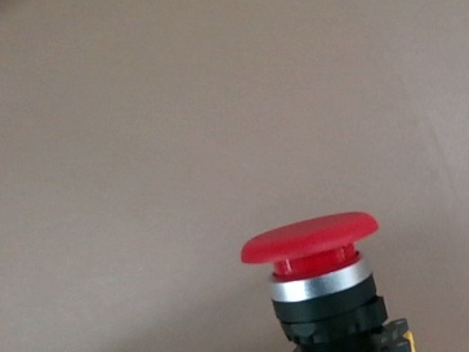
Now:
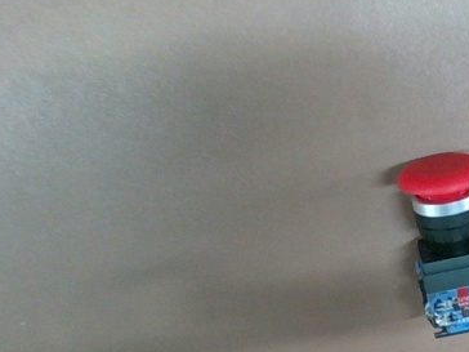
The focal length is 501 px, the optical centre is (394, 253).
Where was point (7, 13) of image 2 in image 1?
[263, 182]
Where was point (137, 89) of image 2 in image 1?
[323, 205]
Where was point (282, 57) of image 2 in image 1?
[395, 175]
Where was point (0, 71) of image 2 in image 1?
[257, 210]
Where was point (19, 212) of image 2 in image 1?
[262, 284]
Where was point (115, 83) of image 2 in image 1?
[312, 204]
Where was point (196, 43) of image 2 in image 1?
[351, 176]
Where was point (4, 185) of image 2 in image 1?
[255, 269]
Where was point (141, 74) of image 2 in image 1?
[325, 197]
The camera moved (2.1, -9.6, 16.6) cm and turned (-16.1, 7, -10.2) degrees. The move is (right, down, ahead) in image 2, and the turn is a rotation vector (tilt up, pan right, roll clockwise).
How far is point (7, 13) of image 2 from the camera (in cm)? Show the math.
In image 1: (263, 182)
Lens distortion: too large to triangulate
Depth by eye ≈ 19.9 cm
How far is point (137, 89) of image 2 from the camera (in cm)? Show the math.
In image 1: (323, 205)
Lens distortion: small
Without the rotation = (323, 205) rotated by (16.1, -7, 10.2) degrees = (275, 33)
Disparity in x = 275 - 137 = 138 px
Pixels from centre = 275 - 394 = -119 px
Depth = (focal length × move right - pixels from centre × move ahead) / disparity = (501 × 2.1 - (-119) × 16.6) / 138 = (1052.1 - (-1975.4)) / 138 = 3027.5 / 138 = 21.9 cm
